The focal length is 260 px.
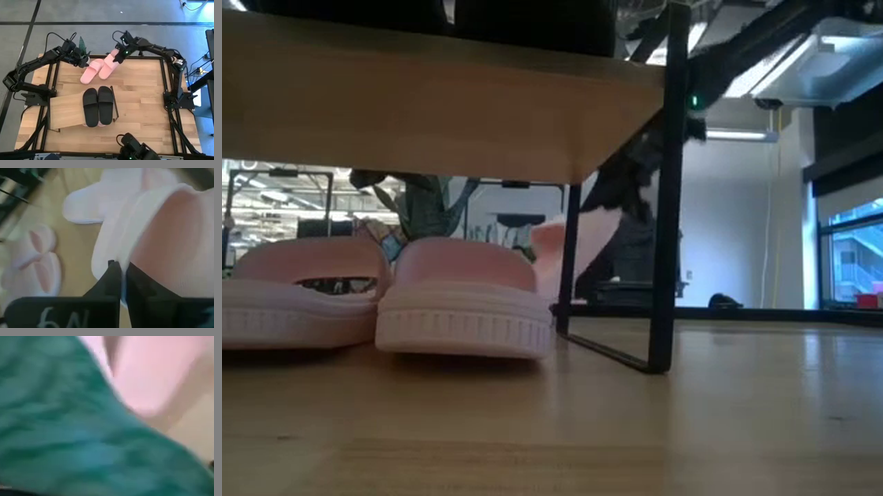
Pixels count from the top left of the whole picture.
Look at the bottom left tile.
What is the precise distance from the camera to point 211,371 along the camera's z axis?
37.6 cm

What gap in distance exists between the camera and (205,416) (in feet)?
1.18

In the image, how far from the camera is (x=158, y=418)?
0.32m

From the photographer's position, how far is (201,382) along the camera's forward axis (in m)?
0.36

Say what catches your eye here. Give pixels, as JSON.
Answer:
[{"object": "green leaf", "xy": [17, 401]}]

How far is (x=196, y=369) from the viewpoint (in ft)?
1.18

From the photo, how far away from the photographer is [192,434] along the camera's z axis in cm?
34.3

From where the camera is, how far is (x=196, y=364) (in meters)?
0.36
